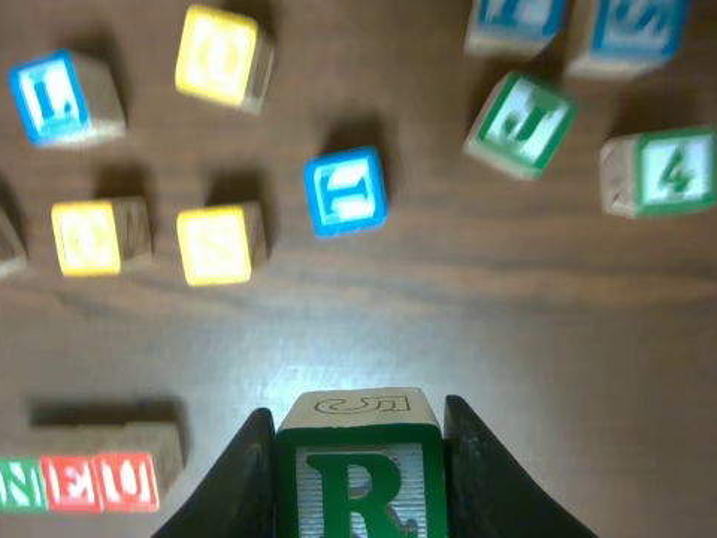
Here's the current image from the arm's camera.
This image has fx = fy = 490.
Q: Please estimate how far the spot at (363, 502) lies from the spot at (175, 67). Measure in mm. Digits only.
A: 215
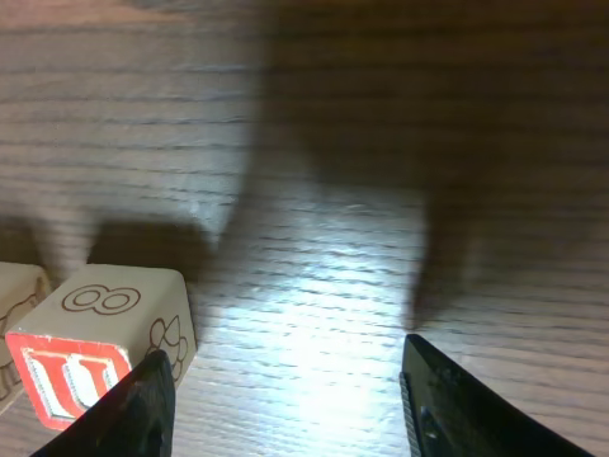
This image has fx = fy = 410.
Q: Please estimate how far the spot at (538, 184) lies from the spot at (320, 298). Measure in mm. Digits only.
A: 54
